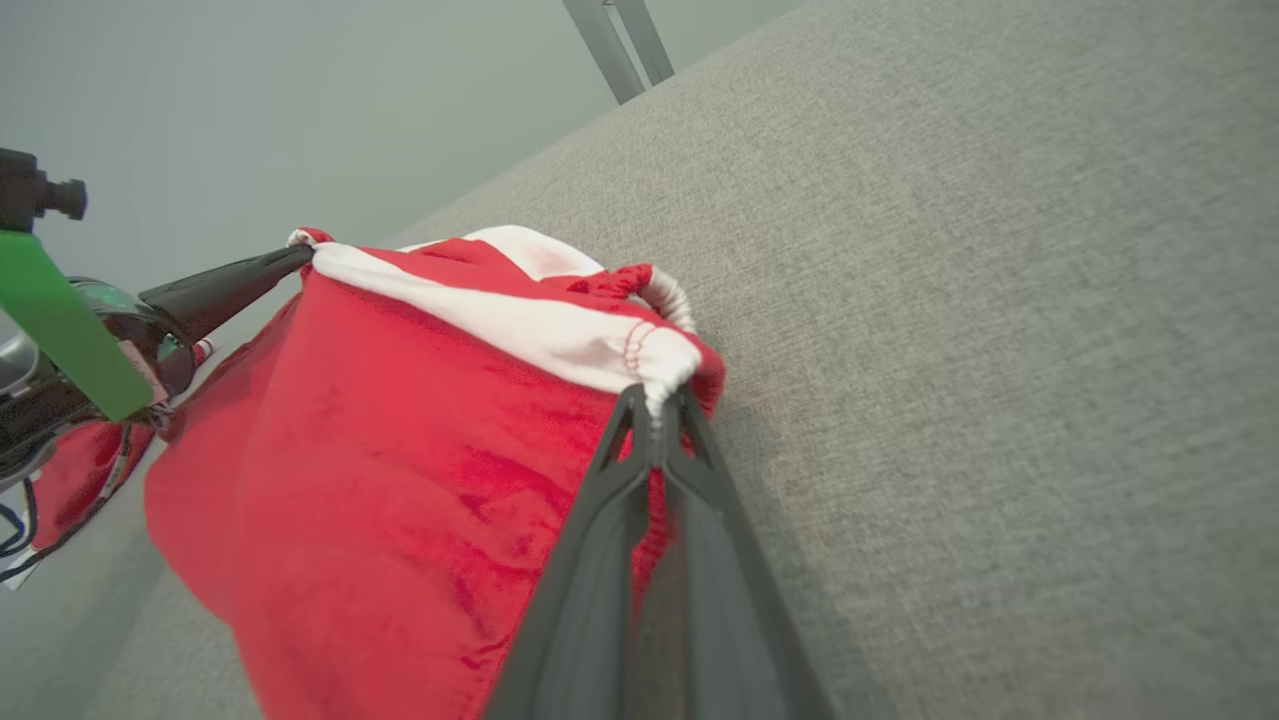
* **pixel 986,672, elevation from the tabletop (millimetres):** 0
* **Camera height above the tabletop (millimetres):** 110
